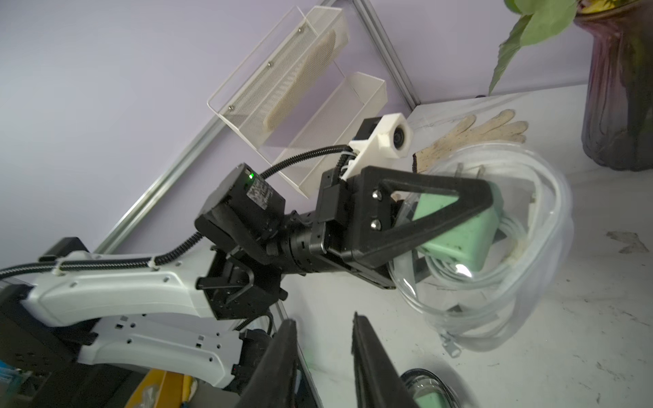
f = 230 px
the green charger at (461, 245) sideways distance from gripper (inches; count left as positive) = -2.9
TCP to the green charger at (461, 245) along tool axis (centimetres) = 3.9
